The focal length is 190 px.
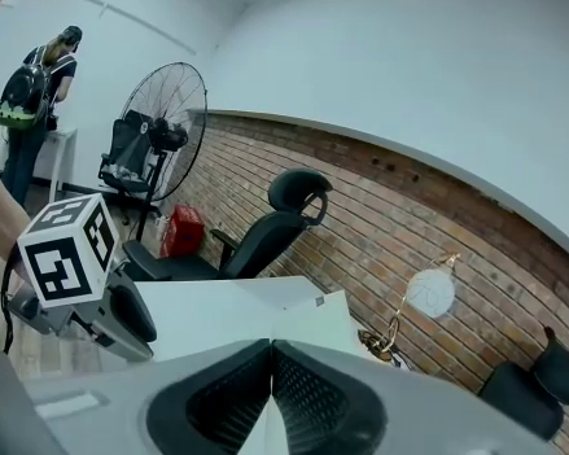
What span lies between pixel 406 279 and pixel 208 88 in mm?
2418

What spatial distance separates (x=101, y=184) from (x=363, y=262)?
106.17 inches

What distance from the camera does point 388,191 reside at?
30.56 inches

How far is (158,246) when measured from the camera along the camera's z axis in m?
1.758

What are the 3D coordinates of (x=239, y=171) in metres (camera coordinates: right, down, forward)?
(-0.328, -0.410, 1.394)

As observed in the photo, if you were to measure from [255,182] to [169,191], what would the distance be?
1.591 metres

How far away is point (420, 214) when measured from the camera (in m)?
0.686

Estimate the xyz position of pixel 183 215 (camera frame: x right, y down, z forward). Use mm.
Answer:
(-792, -101, 1437)

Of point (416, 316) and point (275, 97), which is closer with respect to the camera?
point (416, 316)

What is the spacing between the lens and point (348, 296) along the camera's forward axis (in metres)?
0.796

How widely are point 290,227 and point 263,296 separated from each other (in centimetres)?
22.8

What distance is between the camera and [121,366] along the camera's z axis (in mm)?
189

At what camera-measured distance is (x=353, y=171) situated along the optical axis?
0.883 metres

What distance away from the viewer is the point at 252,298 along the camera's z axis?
534mm

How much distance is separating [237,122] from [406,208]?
143.0 cm

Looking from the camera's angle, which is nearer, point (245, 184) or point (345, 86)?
point (345, 86)

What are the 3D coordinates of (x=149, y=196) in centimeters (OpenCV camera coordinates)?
(-80.4, -19.9, 103.3)

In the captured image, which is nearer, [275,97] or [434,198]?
[434,198]

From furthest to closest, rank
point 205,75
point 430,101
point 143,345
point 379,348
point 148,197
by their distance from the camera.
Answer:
1. point 205,75
2. point 148,197
3. point 430,101
4. point 379,348
5. point 143,345

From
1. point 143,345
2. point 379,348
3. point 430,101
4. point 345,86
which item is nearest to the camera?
point 143,345

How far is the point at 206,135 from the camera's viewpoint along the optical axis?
1847 millimetres

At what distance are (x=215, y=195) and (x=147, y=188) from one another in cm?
102.0

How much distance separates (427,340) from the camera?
0.579 metres
